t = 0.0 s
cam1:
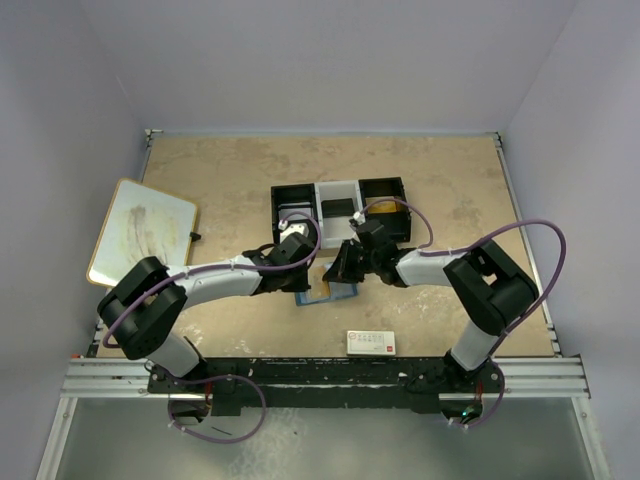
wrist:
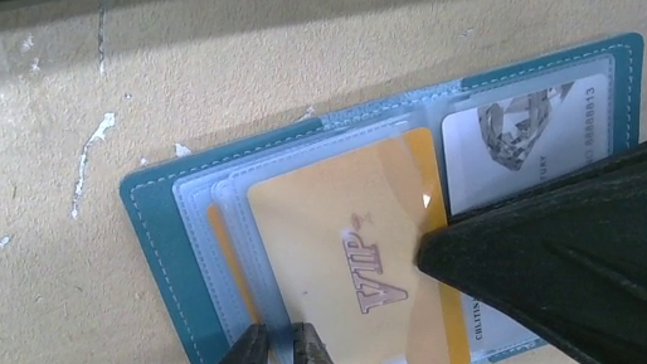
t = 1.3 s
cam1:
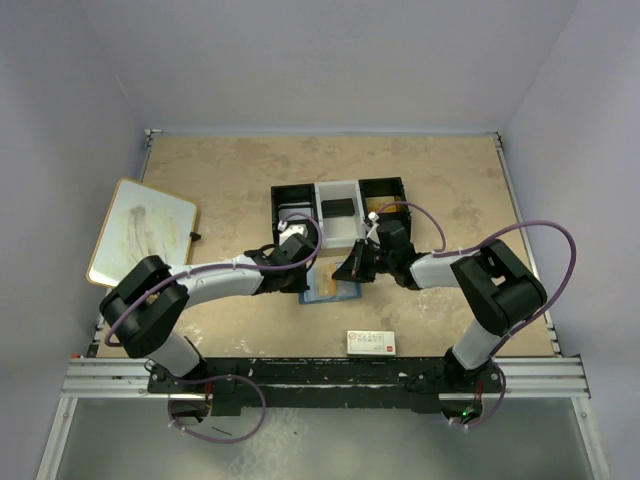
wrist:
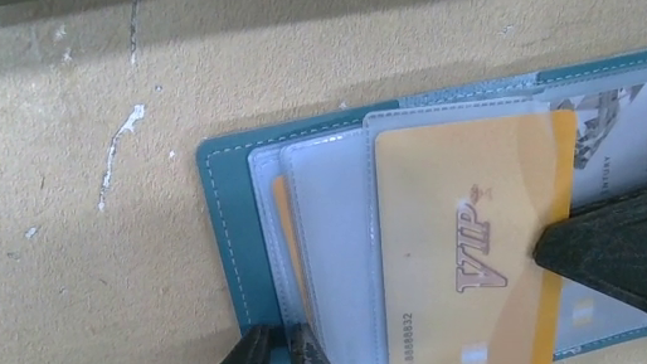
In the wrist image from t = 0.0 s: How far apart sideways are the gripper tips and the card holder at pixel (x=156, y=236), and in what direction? Left 35 mm.
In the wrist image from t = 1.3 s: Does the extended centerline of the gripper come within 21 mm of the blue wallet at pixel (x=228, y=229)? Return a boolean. False
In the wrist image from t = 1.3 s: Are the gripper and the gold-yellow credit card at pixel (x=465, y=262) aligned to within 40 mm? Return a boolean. False
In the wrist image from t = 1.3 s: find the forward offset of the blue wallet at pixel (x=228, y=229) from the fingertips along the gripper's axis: 17 mm.
